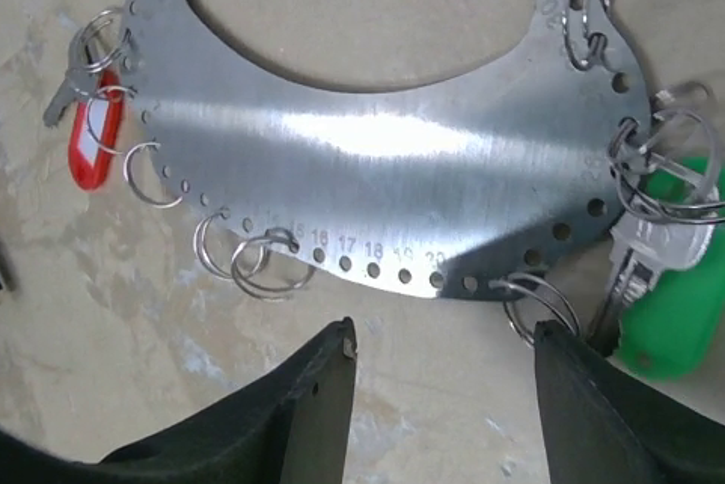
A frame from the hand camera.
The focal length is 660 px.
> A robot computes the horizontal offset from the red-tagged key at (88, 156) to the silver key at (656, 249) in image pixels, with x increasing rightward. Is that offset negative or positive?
positive
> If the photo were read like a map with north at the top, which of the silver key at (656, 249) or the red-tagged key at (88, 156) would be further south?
the silver key
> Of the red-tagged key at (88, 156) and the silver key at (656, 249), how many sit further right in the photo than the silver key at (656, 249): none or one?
none
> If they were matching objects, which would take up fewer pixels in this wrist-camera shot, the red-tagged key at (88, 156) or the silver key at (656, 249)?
the red-tagged key
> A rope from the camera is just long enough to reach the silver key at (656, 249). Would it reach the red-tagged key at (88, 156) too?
no
